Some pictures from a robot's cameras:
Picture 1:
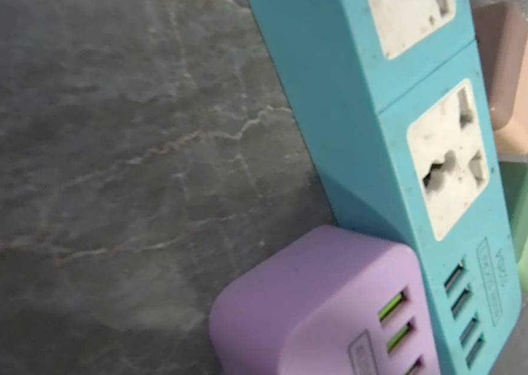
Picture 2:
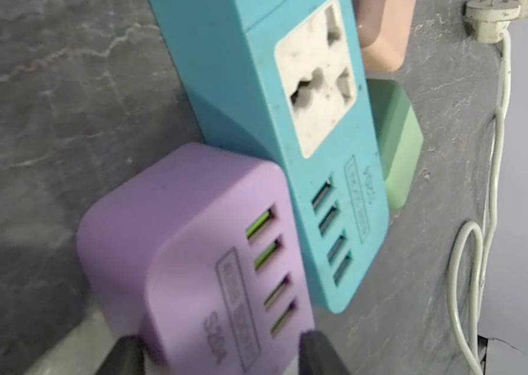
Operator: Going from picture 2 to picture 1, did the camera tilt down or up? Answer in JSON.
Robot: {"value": "up"}
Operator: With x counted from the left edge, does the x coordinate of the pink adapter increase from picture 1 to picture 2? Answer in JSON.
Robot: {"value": "no"}
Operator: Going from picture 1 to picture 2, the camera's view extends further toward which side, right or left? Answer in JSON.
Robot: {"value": "right"}
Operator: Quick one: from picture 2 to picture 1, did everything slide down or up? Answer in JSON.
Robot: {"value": "down"}
